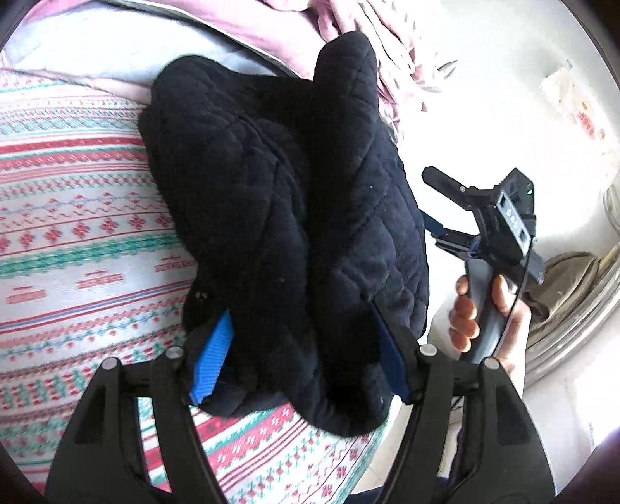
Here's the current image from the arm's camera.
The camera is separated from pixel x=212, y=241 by 118 mm.
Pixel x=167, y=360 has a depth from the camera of 68 mm.
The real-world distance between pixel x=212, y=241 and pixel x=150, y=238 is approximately 107 mm.
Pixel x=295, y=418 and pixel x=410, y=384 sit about 172 mm from each other.
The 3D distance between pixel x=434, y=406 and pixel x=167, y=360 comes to 89 mm.
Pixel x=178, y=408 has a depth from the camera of 50 mm.
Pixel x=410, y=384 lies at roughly 65 mm from the camera.
